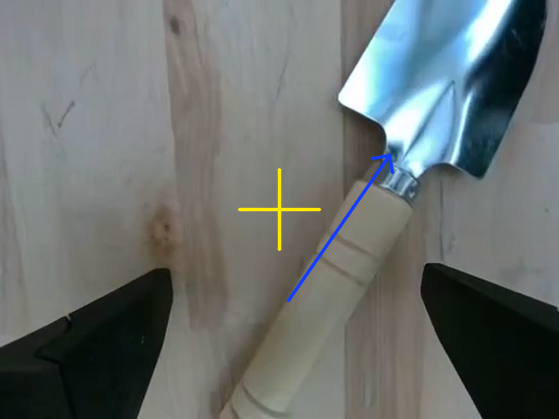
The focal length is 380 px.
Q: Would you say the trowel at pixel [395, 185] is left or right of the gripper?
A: Right, as far as I can tell.
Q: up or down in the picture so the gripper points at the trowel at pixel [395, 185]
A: The gripper should go up.
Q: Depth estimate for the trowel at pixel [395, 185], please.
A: Depth: 9.8 centimetres.
